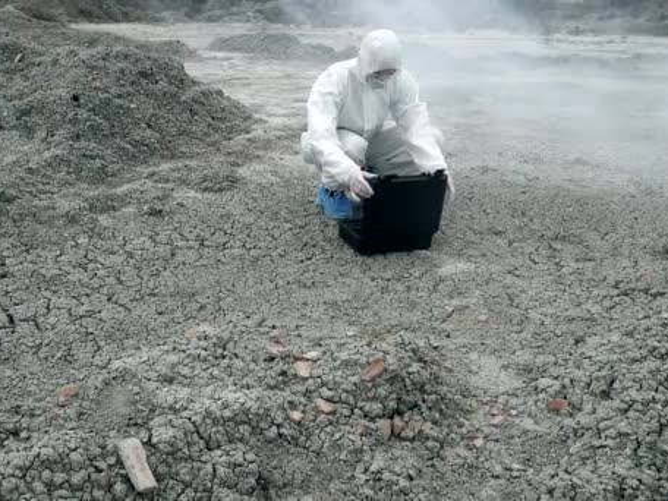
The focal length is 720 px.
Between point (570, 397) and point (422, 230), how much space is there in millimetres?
1451

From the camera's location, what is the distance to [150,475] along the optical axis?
2.26 metres

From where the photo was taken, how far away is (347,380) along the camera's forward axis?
276 cm

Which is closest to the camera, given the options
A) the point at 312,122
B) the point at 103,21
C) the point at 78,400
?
the point at 78,400

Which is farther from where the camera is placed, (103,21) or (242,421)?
(103,21)

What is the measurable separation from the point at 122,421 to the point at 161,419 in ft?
0.49

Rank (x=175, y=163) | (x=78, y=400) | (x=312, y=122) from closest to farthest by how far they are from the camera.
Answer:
1. (x=78, y=400)
2. (x=312, y=122)
3. (x=175, y=163)

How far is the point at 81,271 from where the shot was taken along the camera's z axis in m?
3.70

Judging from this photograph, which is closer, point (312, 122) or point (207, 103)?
point (312, 122)

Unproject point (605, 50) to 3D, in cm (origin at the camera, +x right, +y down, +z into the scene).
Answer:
(550, -406, 1498)

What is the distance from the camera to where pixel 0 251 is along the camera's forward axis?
379 cm

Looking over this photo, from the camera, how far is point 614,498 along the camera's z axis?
2338mm

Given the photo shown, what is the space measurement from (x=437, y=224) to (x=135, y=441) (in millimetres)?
2270

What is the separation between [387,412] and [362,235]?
1.48 m

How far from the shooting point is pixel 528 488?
2.46 metres

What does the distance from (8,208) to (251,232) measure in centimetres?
146

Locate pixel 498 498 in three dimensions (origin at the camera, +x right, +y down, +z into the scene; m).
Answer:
(0.55, 0.83, 2.45)

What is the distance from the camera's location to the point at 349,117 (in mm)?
4303

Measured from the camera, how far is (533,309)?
142 inches

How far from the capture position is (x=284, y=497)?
238 cm

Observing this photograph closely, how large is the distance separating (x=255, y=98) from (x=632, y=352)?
19.8 ft

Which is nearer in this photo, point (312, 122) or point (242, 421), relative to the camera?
point (242, 421)

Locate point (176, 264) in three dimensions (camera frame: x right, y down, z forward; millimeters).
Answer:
(-860, 76, 3890)
